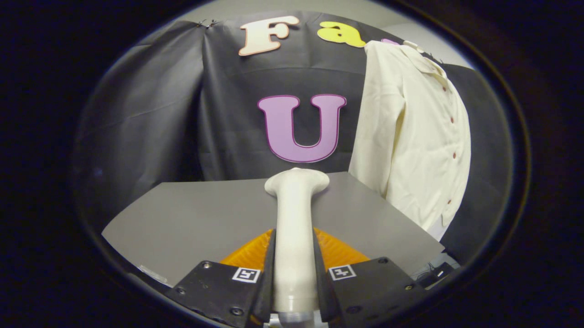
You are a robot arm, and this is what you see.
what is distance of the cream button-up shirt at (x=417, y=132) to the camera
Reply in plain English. 183 millimetres or so.
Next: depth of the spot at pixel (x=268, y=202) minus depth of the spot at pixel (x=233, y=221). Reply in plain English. 53 millimetres more distance.
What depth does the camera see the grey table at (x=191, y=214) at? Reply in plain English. Approximately 184 millimetres.
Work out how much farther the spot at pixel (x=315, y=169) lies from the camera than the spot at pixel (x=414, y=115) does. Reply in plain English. My estimate is 443 millimetres.
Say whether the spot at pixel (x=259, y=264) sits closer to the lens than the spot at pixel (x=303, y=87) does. Yep.
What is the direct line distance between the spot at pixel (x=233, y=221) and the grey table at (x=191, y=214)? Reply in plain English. Roughly 78 millimetres in a straight line.
